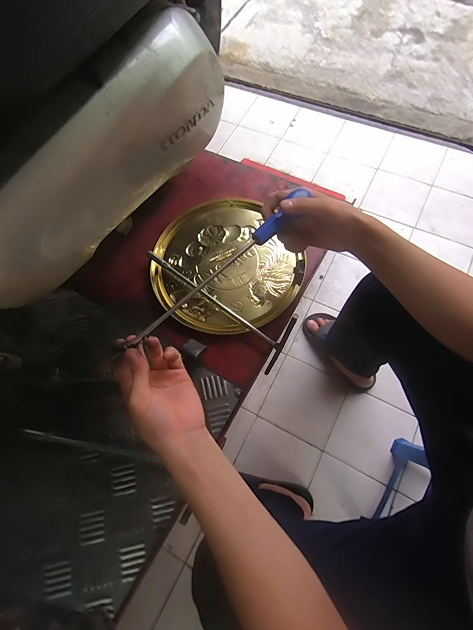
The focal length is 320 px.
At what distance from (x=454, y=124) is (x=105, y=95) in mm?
1453

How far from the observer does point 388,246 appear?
1.298 ft

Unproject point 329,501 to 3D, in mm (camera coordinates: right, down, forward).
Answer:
(230, 464, 791)

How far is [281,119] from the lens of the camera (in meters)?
1.245

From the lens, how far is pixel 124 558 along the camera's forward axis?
405 millimetres

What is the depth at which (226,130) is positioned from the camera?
1.259 metres

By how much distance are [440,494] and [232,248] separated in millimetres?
533

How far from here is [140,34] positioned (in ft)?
0.859

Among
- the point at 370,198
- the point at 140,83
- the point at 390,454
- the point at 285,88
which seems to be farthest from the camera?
the point at 285,88

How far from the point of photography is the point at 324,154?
1169 mm

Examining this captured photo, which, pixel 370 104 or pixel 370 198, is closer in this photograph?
pixel 370 198

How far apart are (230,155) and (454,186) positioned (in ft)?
2.603

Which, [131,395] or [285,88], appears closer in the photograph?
[131,395]

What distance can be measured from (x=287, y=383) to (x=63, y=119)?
80.1 cm

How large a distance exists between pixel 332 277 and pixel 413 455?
0.534 m

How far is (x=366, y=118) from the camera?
4.133 feet

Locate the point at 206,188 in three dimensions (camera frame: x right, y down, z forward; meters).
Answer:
(-0.058, -0.244, 0.613)

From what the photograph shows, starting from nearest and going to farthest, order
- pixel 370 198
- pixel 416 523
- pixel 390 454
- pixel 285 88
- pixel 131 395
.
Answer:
pixel 131 395
pixel 416 523
pixel 390 454
pixel 370 198
pixel 285 88

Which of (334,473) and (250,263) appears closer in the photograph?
(250,263)

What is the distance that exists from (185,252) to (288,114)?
1020mm

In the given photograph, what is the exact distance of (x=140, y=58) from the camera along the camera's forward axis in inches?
10.23

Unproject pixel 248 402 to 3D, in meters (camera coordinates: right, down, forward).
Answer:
(0.033, 0.248, 0.904)

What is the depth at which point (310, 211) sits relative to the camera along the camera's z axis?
1.213 ft
